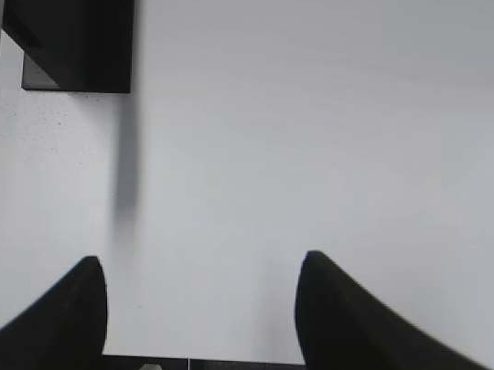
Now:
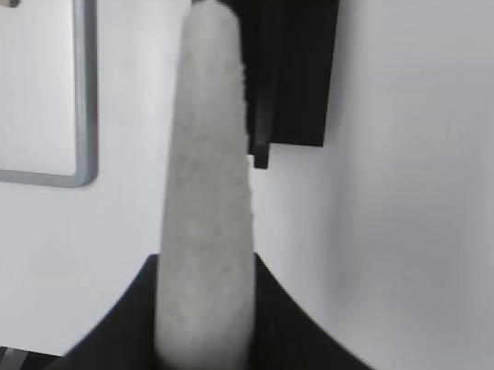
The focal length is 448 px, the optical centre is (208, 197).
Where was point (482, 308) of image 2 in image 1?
[272, 211]
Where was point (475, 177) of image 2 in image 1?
[247, 105]
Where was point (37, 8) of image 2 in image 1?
out of view
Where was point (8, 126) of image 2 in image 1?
out of view
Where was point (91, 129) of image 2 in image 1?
out of view
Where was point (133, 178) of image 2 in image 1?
out of view
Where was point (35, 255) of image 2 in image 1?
out of view
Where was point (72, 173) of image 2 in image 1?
out of view
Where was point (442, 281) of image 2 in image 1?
[237, 191]
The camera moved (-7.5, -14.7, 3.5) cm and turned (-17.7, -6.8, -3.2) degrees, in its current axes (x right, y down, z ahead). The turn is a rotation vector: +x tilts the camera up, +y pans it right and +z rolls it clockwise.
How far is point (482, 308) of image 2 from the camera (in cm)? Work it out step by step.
Match in image 1: (272, 211)
Lens distortion: small
Without the rotation = (272, 211) rotated by (17.7, 6.8, 3.2) degrees = (335, 73)
Shift in y = 73 - 308 = -235 px
Pixels from centre = 73 - 197 = -124 px
Depth = (focal length · move down - pixels from centre · move ahead) / shift = (448 · (-14.7) - (-124) · 3.5) / (-235) = (-6585.6 - (-434)) / (-235) = -6151.6 / (-235) = 26.2 cm
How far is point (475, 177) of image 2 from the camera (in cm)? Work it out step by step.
Match in image 1: (247, 105)
Lens distortion: small
Without the rotation = (247, 105) rotated by (17.7, 6.8, 3.2) degrees = (320, -54)
Shift in y = -54 - 177 = -231 px
Pixels from centre = -54 - 197 = -251 px
Depth = (focal length · move down - pixels from centre · move ahead) / shift = (448 · (-14.7) - (-251) · 3.5) / (-231) = (-6585.6 - (-878.5)) / (-231) = -5707.1 / (-231) = 24.7 cm
